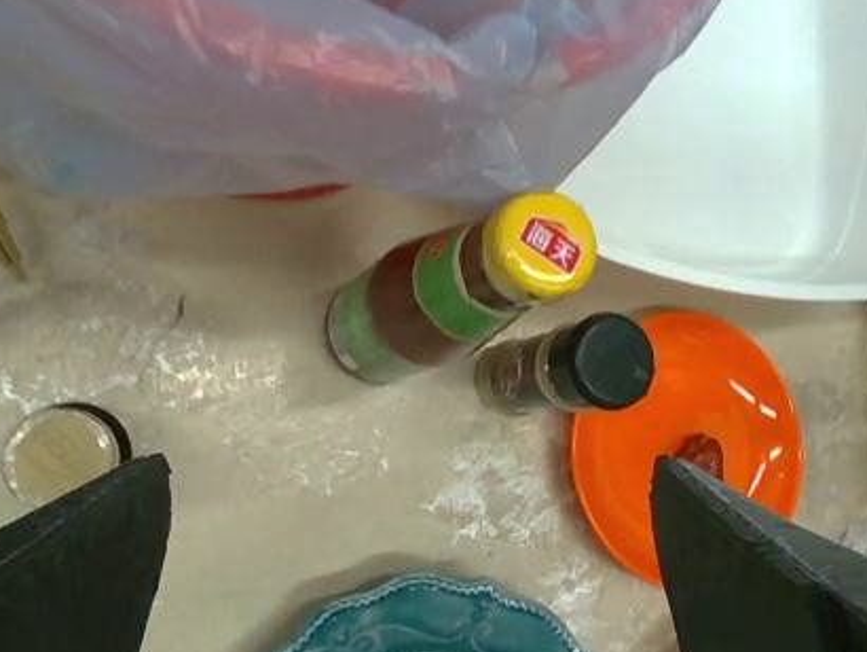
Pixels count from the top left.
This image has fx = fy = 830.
Give the black-capped spice jar's coordinates in the camera frame, in mm, with axes x right, y down, z forward. [47, 11, 338]
Determine the vector, in mm, from the camera's origin to the yellow-capped sauce bottle, with components along x right, y down, z forward. [3, -17, 261]
